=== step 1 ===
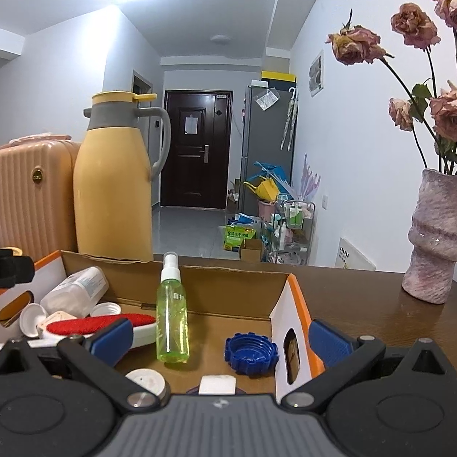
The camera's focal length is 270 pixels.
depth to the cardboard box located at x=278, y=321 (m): 0.301
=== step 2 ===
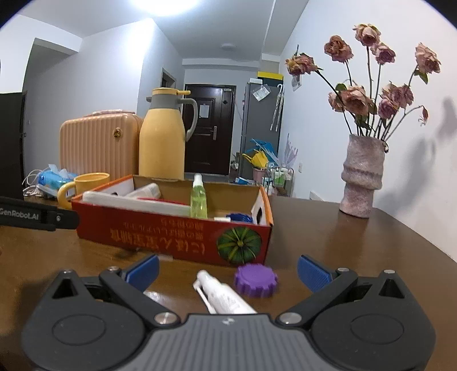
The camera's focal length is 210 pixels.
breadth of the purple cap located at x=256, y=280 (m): 0.054
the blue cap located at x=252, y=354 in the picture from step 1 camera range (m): 0.255
